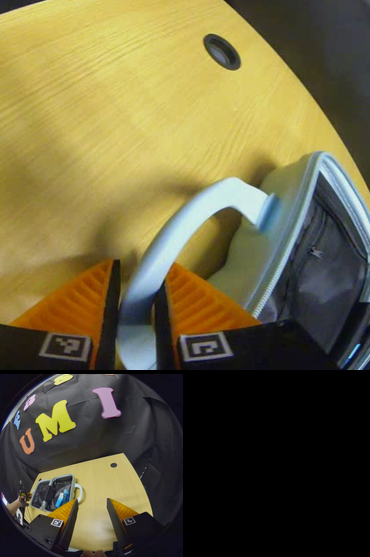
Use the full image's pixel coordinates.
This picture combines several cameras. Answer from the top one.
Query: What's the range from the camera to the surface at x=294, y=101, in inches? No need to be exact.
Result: 13 in
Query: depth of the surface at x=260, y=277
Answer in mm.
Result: 134 mm
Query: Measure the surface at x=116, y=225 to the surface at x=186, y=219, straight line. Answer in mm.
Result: 49 mm
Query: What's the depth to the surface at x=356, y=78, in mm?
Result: 326 mm
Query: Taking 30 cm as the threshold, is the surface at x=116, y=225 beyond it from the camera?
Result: no
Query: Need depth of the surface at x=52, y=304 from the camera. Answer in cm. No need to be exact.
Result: 9 cm
